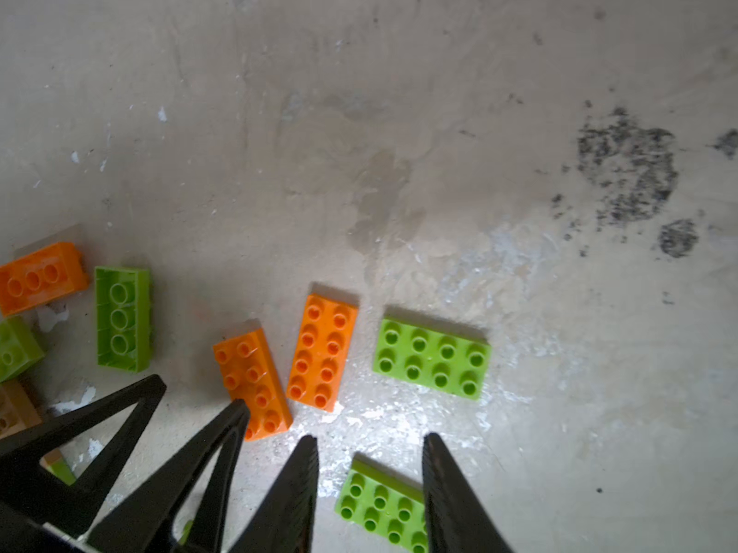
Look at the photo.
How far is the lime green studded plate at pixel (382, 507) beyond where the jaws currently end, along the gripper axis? roughly 5.0 cm
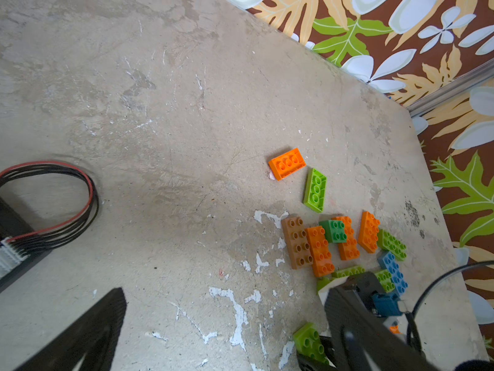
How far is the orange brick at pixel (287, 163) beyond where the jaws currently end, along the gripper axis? roughly 24.5 cm
